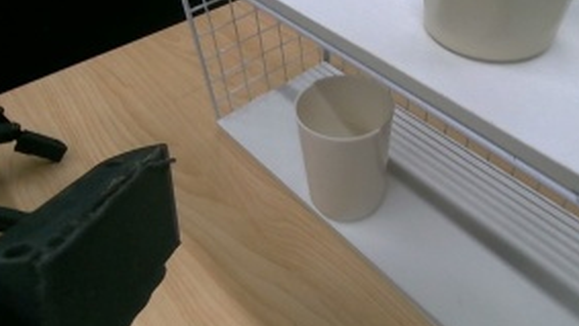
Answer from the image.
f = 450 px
Does the cup seen at (342, 105) measure wider than 3 in across?
A) No B) Yes
A
I'd like the real length of the cup seen at (342, 105), please.
A) 4.5 in B) 3.2 in
A
